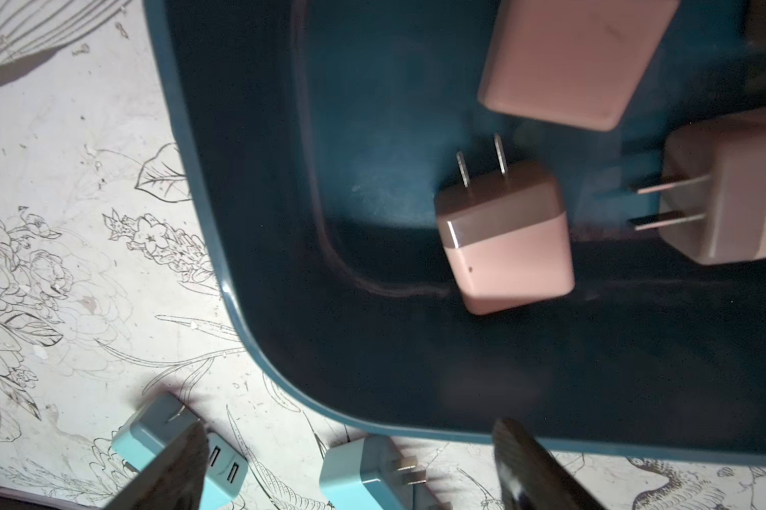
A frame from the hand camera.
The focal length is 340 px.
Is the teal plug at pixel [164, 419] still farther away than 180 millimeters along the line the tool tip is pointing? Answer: No
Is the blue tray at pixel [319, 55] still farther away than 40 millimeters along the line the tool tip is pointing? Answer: Yes
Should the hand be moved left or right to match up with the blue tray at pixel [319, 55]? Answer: Left
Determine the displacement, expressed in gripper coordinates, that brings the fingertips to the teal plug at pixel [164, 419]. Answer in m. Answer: Left 0.122 meters, down 0.102 meters and forward 0.087 meters
